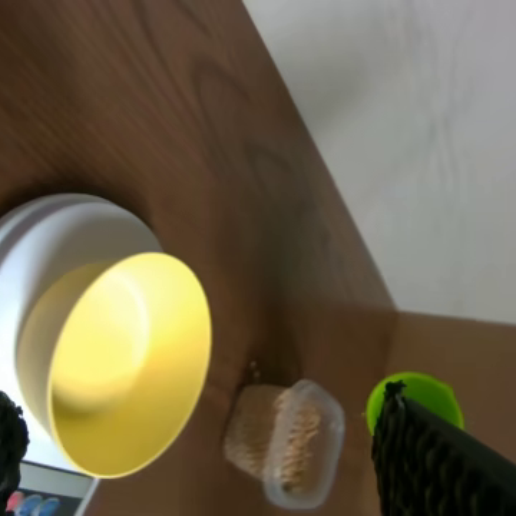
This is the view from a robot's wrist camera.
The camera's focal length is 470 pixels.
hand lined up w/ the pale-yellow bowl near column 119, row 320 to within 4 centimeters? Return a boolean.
False
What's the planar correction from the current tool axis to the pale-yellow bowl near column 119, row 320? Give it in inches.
Left by 2.1 inches, down by 3.6 inches.
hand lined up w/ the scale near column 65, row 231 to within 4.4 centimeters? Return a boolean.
False
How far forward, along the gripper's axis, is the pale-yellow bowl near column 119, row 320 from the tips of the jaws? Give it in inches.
6.9 inches.
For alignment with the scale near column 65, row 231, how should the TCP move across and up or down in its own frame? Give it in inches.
Left by 3.0 inches, down by 1.1 inches.
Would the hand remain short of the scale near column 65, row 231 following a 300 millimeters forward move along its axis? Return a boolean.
False
